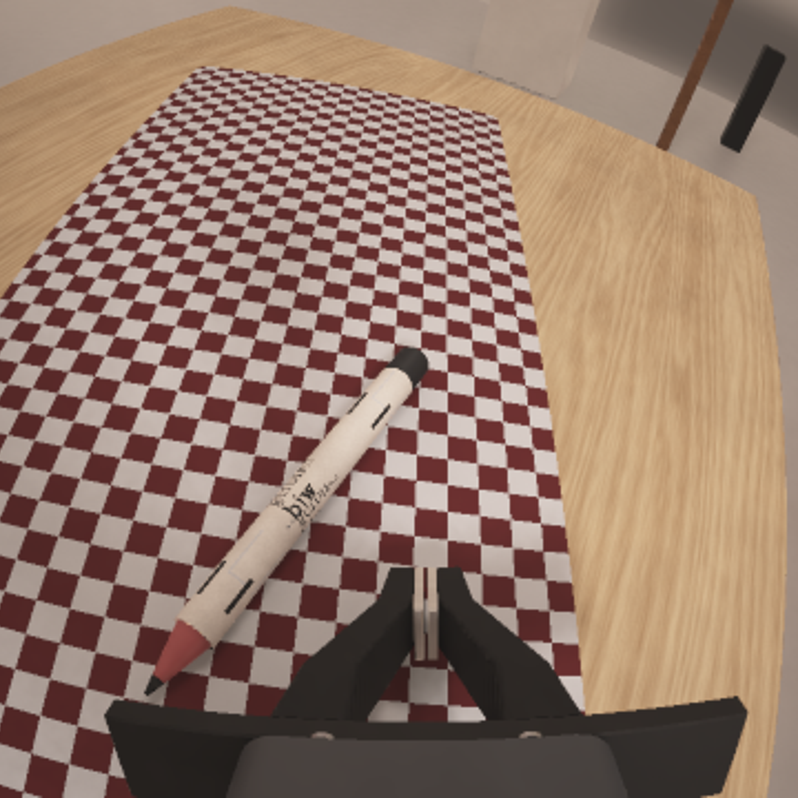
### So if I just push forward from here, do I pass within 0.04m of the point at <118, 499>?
No

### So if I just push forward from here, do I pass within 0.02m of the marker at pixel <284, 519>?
No

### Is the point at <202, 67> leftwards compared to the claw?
Yes

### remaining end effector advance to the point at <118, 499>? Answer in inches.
0.4in

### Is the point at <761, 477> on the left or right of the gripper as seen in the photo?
Right

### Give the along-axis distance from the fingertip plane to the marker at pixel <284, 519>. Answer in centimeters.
0.6cm

